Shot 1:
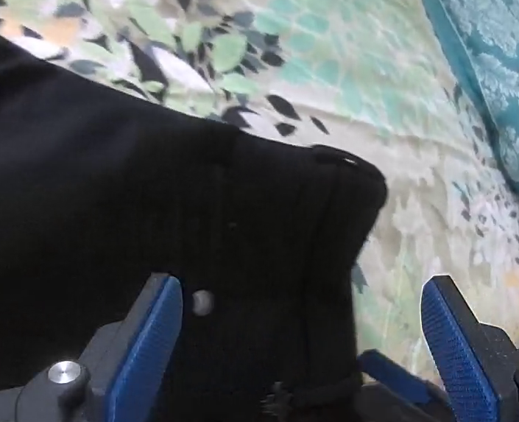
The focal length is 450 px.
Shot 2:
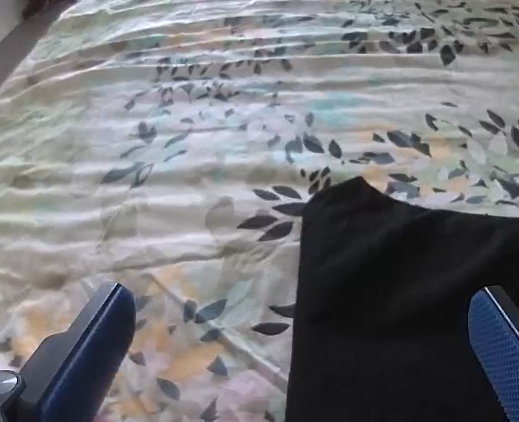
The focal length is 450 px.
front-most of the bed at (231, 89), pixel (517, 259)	Pixel (517, 259)
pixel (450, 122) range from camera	526 mm
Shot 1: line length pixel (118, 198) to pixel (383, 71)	442 mm
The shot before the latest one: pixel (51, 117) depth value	198 mm
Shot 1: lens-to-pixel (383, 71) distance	543 mm
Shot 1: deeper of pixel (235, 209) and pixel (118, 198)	Pixel (235, 209)
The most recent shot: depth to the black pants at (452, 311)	320 mm
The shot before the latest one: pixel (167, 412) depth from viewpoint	196 mm
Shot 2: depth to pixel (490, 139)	495 mm
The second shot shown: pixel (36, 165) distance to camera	600 mm
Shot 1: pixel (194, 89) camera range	323 mm
